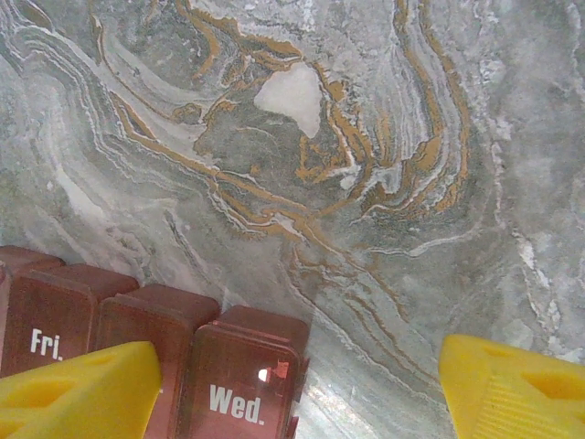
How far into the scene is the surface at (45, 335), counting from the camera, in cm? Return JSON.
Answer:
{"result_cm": 9.9}
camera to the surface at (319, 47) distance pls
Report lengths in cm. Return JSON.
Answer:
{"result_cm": 10.2}
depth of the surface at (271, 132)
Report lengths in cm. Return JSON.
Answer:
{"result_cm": 10.6}
